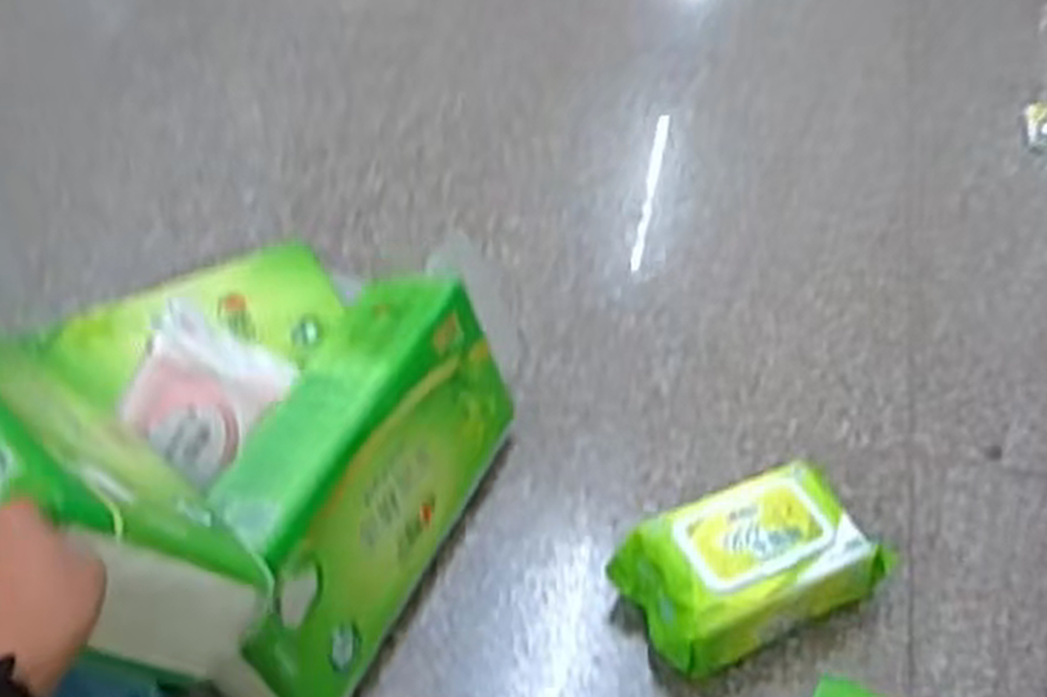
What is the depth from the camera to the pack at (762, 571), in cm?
93.3
